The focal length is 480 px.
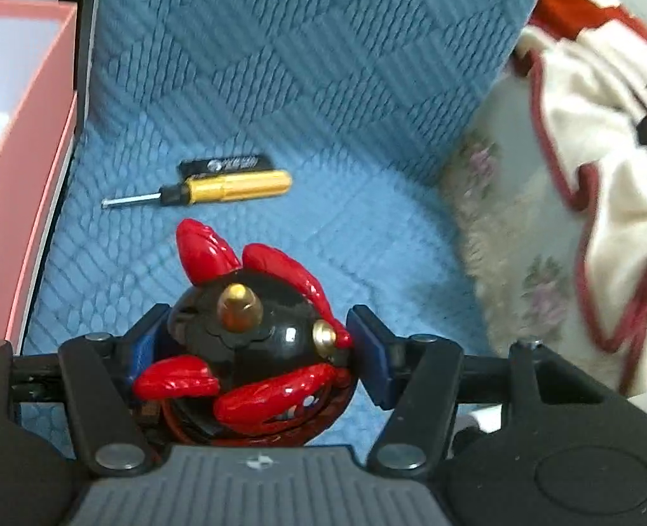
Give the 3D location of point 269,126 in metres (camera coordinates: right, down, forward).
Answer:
(-0.047, -0.120, 0.415)

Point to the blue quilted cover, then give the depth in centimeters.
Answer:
(295, 15), 34.2 centimeters

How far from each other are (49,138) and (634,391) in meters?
0.421

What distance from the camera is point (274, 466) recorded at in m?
0.063

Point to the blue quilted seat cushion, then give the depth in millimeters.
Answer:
(295, 58), 372 millimeters

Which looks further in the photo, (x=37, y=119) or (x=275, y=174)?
(x=275, y=174)

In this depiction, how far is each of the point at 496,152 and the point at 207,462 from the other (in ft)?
1.439

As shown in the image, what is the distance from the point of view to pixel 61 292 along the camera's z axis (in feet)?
0.929

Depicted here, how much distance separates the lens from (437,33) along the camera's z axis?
37.2cm

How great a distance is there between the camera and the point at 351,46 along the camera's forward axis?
37.2 cm

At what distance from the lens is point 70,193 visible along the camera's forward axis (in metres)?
0.330

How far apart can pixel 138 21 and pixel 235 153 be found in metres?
0.148

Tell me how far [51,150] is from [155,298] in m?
0.128

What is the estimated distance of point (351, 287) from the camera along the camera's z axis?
0.380m

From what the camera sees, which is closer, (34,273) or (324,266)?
(34,273)

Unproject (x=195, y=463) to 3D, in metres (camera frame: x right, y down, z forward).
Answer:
(-0.017, 0.028, 0.062)

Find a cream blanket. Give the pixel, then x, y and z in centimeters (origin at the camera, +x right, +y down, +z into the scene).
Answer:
(645, 160), at (25.4, -6.9, 31.0)

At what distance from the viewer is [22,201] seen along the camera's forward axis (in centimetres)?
23.6

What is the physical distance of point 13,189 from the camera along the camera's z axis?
218mm

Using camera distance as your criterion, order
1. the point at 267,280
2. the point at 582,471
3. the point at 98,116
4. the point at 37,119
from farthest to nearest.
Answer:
the point at 98,116
the point at 37,119
the point at 267,280
the point at 582,471
